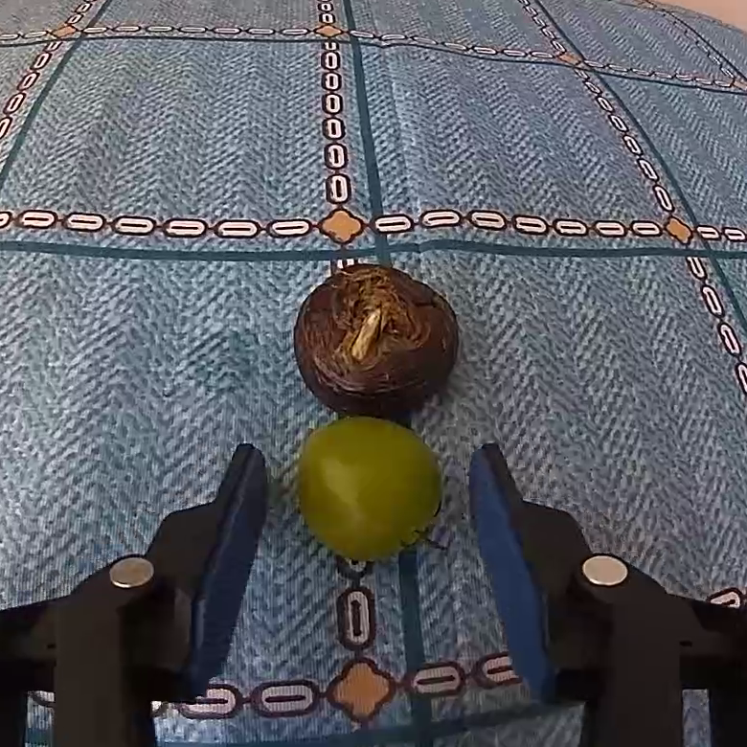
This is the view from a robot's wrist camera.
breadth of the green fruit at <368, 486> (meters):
0.029
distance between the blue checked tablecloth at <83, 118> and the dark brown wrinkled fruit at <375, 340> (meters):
0.143
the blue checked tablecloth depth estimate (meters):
0.190
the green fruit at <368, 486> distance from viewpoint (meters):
0.108
